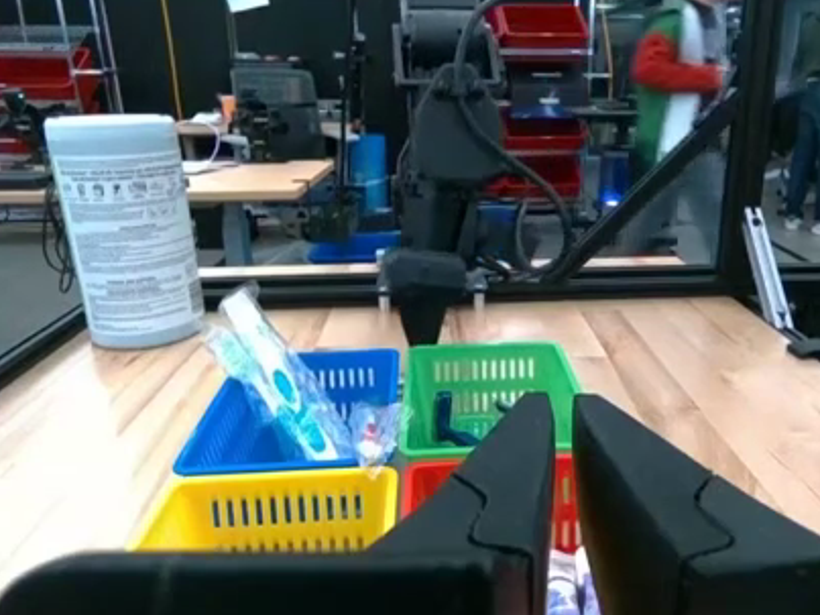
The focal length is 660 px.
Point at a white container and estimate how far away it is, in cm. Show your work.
Position in the image: (116, 155)
Edges: (106, 115), (155, 345)
Apparent size = sqrt((155 - 106)^2 + (345 - 115)^2) = 235 px
True size ≈ 21.2 cm
Depth = focal length * true size / apparent size = 660 * 21.2 / 235 = 59.5 cm
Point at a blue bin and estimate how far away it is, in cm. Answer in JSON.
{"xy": [235, 446], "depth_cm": 38.8}
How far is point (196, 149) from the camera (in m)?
3.380
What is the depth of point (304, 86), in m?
3.278
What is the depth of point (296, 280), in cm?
78.3
